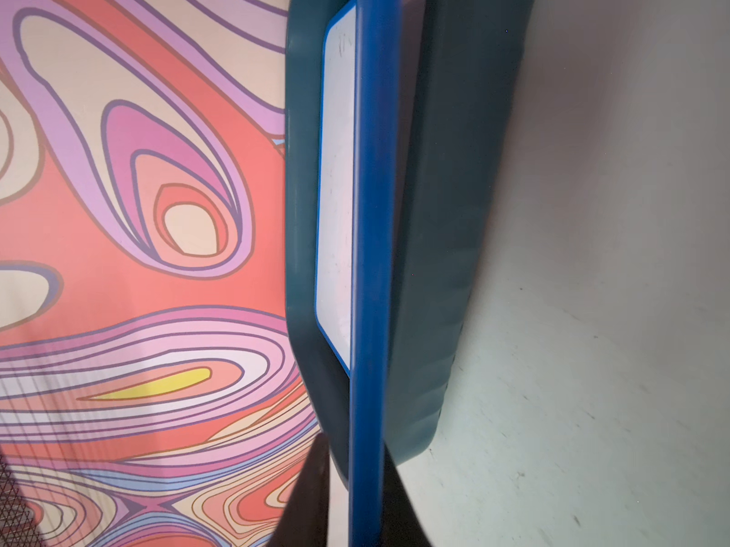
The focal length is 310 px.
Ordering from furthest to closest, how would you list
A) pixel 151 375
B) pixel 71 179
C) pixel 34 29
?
pixel 151 375, pixel 71 179, pixel 34 29

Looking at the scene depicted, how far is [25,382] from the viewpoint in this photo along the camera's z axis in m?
0.325

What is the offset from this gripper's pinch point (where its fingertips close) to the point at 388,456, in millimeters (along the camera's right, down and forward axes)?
(10, -5, -12)

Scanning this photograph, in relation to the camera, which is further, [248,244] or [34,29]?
[248,244]

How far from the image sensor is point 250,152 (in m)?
0.329

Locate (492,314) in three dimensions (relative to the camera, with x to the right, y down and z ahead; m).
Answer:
(0.077, 0.024, 0.193)

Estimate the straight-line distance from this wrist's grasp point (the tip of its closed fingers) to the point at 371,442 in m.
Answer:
0.036

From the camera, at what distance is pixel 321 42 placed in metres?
0.290

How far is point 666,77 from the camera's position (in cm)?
11.5

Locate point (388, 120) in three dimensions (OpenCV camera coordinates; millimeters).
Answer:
(4, -25, 55)

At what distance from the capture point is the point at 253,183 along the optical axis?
1.125 ft

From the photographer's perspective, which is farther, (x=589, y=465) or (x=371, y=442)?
(x=589, y=465)

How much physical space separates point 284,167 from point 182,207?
118mm

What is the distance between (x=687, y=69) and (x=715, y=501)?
13.9cm

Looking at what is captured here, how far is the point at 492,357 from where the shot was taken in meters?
0.194

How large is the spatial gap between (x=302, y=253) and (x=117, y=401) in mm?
297

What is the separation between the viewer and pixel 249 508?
1.826 ft

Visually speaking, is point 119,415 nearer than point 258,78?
No

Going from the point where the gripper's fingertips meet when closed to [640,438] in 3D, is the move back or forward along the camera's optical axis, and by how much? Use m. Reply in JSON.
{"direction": "forward", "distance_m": 0.035}

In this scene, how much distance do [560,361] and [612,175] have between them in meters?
0.082

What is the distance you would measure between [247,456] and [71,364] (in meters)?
0.287

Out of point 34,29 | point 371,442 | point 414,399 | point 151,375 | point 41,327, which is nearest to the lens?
point 371,442

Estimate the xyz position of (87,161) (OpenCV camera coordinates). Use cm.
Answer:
(-26.0, -9.8, 27.4)

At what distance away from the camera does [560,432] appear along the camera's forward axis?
15.9 centimetres

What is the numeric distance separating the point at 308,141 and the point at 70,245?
260mm

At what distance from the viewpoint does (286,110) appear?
32.1 cm

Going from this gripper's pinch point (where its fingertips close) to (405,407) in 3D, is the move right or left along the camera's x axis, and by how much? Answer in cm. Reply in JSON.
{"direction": "right", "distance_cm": 2.9}
